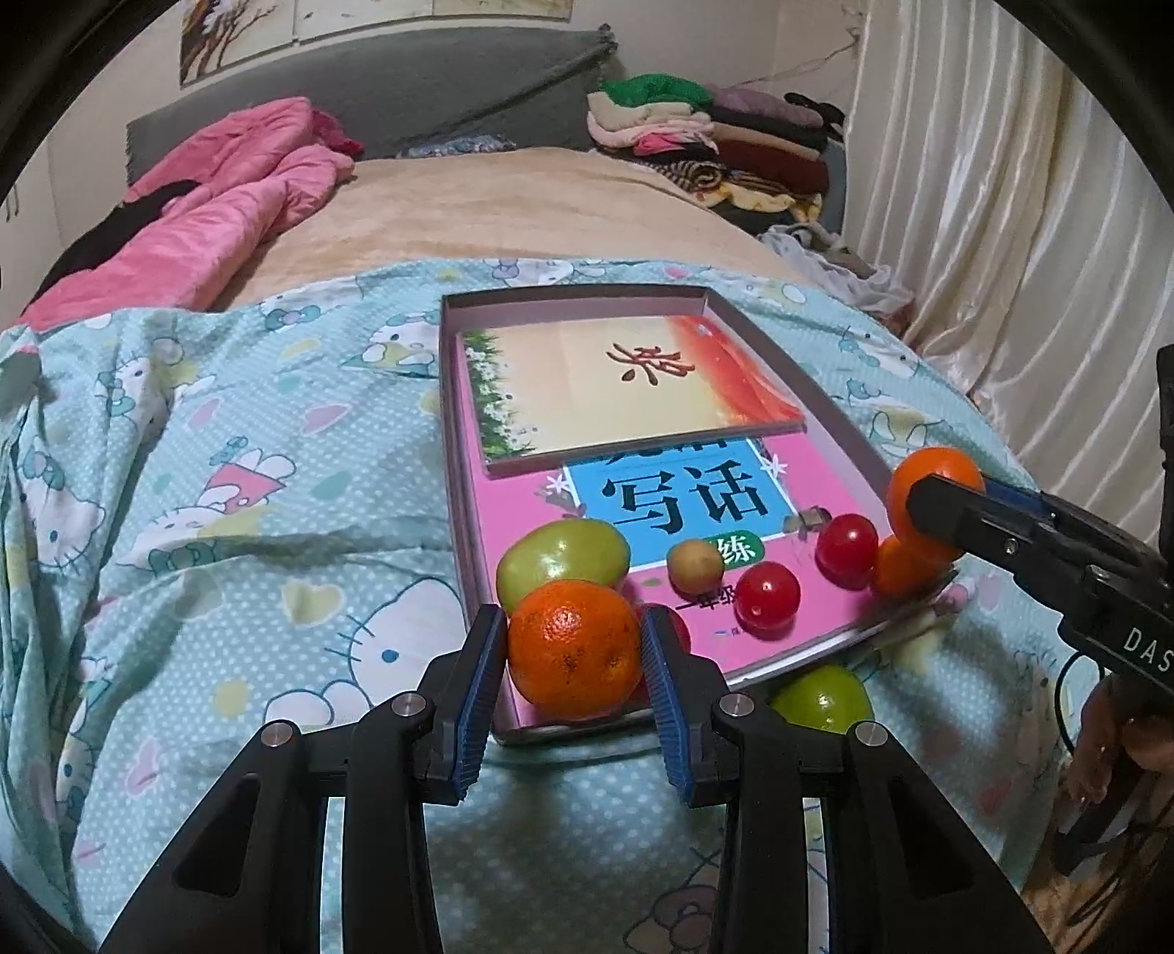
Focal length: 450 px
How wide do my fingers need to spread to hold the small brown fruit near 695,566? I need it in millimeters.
Around 24 mm.
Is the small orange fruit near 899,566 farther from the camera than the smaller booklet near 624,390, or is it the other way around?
The smaller booklet.
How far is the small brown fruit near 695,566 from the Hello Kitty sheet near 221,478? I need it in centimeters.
Around 25.3 cm.
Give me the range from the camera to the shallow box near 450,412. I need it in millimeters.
Around 223 mm.
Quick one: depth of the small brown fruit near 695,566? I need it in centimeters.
Around 17.9 cm.
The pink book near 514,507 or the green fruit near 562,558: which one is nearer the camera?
The green fruit.
